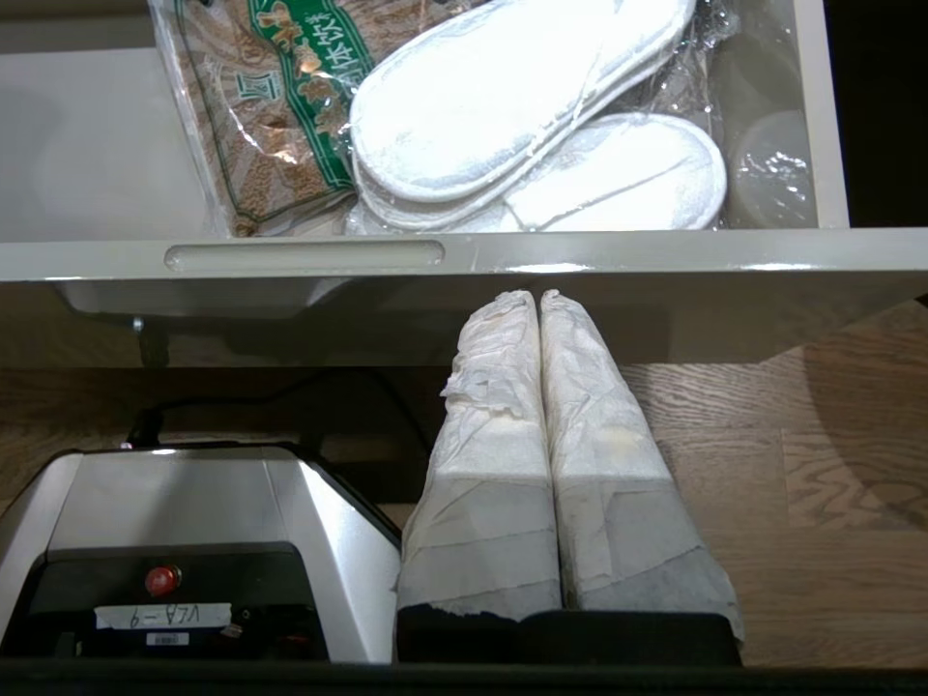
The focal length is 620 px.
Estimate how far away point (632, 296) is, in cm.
28.1
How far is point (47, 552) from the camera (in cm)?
59.5
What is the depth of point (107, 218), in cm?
49.7
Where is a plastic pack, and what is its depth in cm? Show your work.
Position in the image: (549, 133)
Edge pixels: (350, 118), (719, 112)
Size in the image = √((719 − 350)² + (118 − 112)²) = 369 px
True size ≈ 25.7 cm
Depth = focal length × true size ÷ size in the image = 620 × 25.7 ÷ 369 = 43.2 cm
